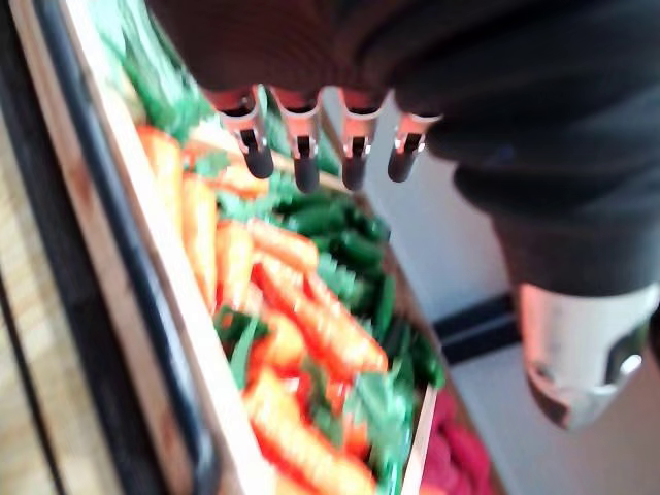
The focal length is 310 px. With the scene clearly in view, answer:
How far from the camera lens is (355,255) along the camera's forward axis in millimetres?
463

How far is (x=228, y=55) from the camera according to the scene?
0.224 ft

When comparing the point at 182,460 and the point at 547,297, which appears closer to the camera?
the point at 547,297

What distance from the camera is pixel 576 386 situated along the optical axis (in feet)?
0.296

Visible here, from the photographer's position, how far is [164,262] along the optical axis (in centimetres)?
18.0

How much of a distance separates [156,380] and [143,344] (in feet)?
0.068

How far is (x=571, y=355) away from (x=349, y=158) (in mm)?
119

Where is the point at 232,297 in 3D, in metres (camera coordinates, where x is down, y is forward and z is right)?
(0.034, 0.261, -0.089)

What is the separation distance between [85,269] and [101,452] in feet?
0.359

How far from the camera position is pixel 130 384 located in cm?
18.4

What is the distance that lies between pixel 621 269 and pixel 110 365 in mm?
237

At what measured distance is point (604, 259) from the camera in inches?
2.41

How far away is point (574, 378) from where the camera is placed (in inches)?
3.49

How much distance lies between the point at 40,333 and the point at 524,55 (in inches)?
10.71

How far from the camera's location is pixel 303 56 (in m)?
0.065

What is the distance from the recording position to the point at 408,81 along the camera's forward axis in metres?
0.060

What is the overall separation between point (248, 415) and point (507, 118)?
0.667 ft

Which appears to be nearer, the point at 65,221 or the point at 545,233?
the point at 545,233

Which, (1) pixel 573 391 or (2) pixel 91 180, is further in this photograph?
(2) pixel 91 180

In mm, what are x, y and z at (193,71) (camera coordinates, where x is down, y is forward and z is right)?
(-46, 77, -36)

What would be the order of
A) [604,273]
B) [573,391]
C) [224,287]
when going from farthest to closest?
[224,287] > [573,391] > [604,273]

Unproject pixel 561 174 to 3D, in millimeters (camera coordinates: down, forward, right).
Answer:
(-15, 56, 40)

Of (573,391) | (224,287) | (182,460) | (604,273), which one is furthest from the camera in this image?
(224,287)
